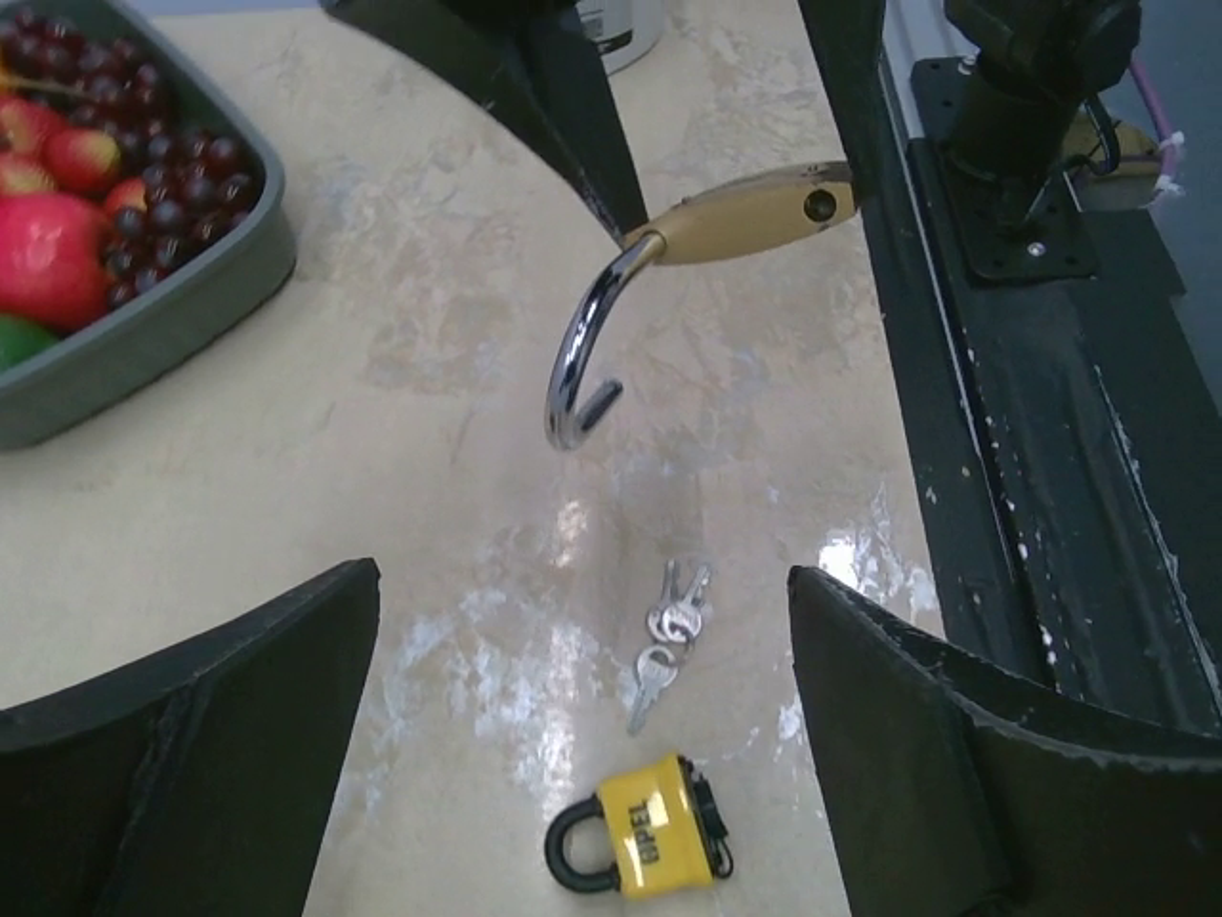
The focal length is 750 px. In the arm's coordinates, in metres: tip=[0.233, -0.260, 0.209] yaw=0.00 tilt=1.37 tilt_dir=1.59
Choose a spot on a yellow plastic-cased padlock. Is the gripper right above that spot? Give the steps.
Yellow plastic-cased padlock: pixel (669, 831)
Where the gripper would land: (653, 753)
Offset right in the picture ≈ 0.007 m
Offset up in the picture ≈ -0.033 m
Picture right, in the arm's axes = (cos(yaw), sin(yaw)) = (cos(0.00), sin(0.00)) = (1.000, 0.000)
Picture up, in the arm's axes = (-sin(yaw), cos(yaw)) = (0.000, 1.000)
Move = offset right × picture right + offset up × picture up = 0.007 × (1.000, 0.000) + (-0.033) × (0.000, 1.000) = (0.007, -0.033) m
Target = tip + move = (0.233, -0.260) + (0.007, -0.033) = (0.240, -0.293) m
Distance to move = √(0.007² + (-0.033)²) = 0.034 m
Lined up (within 0.02 m)? 0.034 ≥ 0.02, so no
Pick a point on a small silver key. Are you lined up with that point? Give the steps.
Small silver key: pixel (655, 663)
Where the gripper would land: (653, 753)
Offset right in the picture ≈ 0.002 m
Offset up in the picture ≈ 0.037 m
Picture right, in the arm's axes = (cos(yaw), sin(yaw)) = (cos(0.00), sin(0.00)) = (1.000, 0.000)
Picture up, in the arm's axes = (-sin(yaw), cos(yaw)) = (0.000, 1.000)
Move = offset right × picture right + offset up × picture up = 0.002 × (1.000, 0.000) + 0.037 × (0.000, 1.000) = (0.002, 0.037) m
Target = tip + move = (0.233, -0.260) + (0.002, 0.037) = (0.235, -0.223) m
Distance to move = √(0.002² + 0.037²) = 0.037 m
Lined up (within 0.02 m)? 0.037 ≥ 0.02, so no
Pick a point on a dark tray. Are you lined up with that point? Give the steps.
Dark tray: pixel (107, 362)
Where the gripper would land: (653, 753)
Offset right in the picture ≈ -0.280 m
Offset up in the picture ≈ 0.192 m
Picture right, in the arm's axes = (cos(yaw), sin(yaw)) = (cos(0.00), sin(0.00)) = (1.000, 0.000)
Picture up, in the arm's axes = (-sin(yaw), cos(yaw)) = (0.000, 1.000)
Move = offset right × picture right + offset up × picture up = -0.280 × (1.000, 0.000) + 0.192 × (0.000, 1.000) = (-0.280, 0.192) m
Target = tip + move = (0.233, -0.260) + (-0.280, 0.192) = (-0.047, -0.068) m
Distance to move = √((-0.280)² + 0.192²) = 0.340 m
Lined up (within 0.02 m)? 0.340 ≥ 0.02, so no
